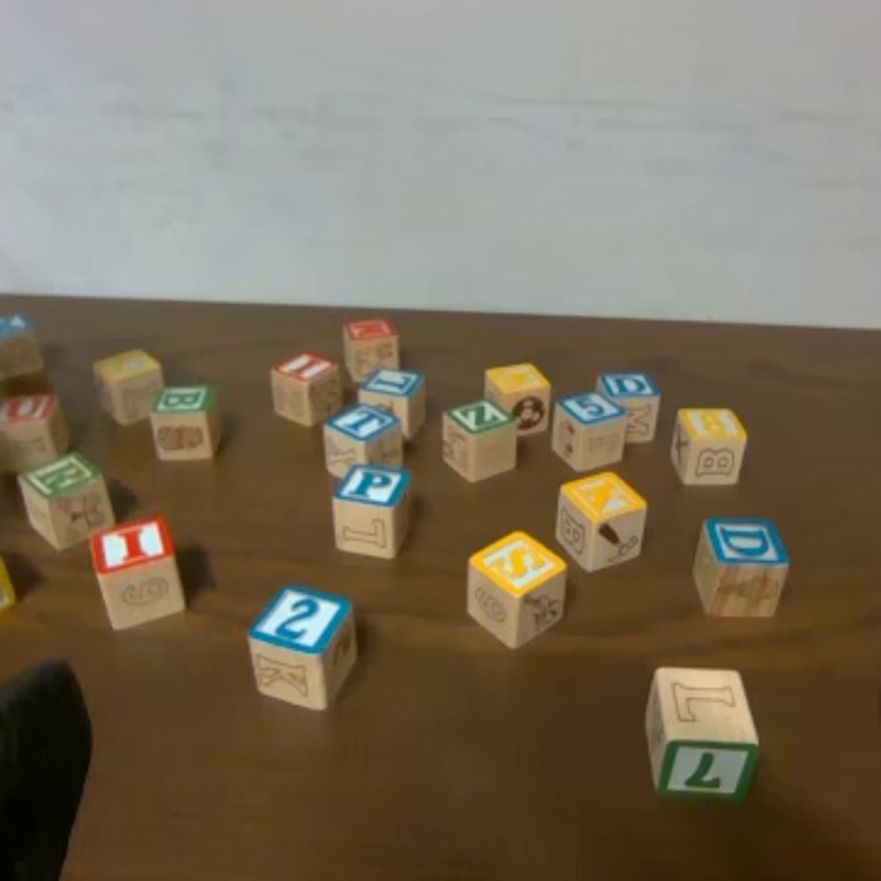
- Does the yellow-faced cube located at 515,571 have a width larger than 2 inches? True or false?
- False
